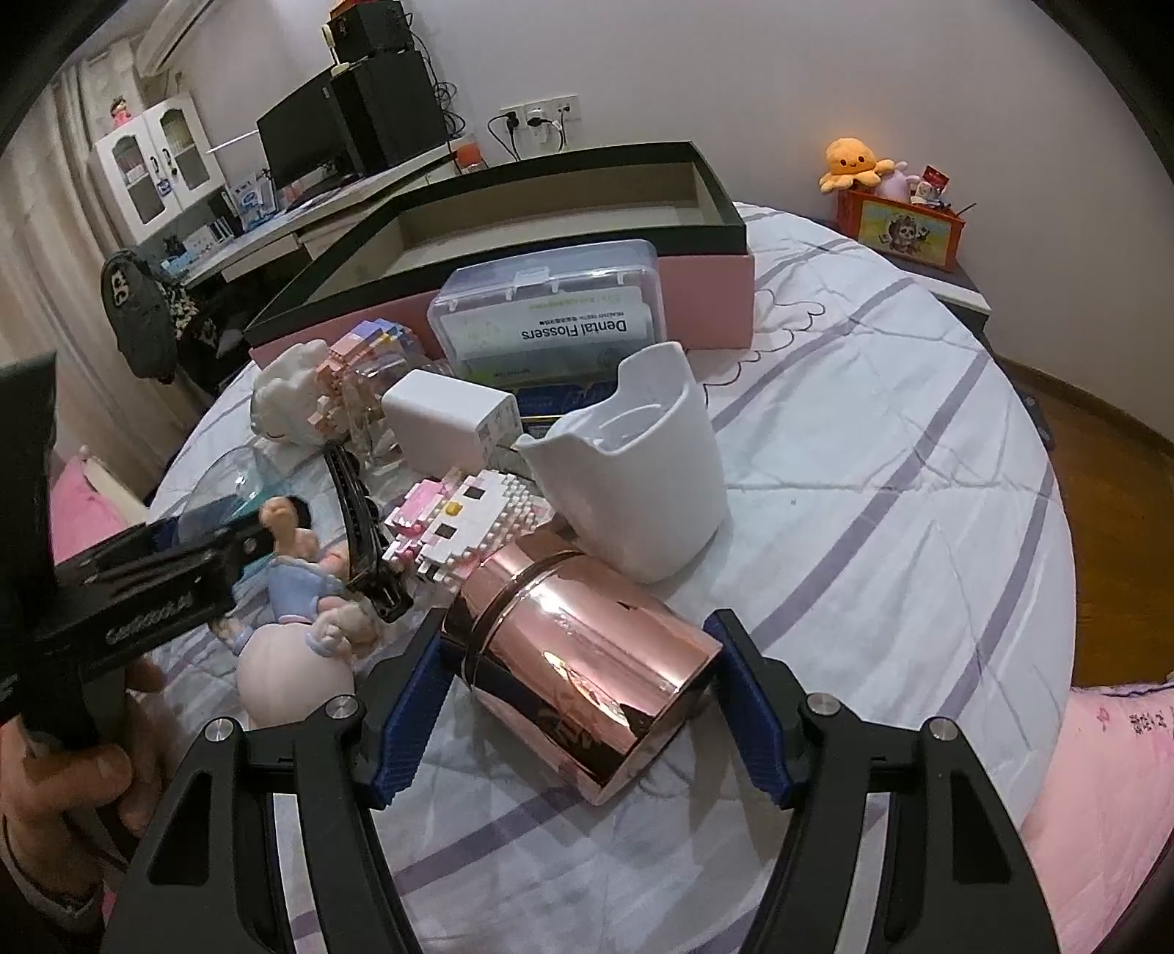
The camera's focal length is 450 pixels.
depth reading for the white cup (m): 0.109
the white cup width across (m): 0.046
estimated depth of the shiny rose-gold can (m): 0.087
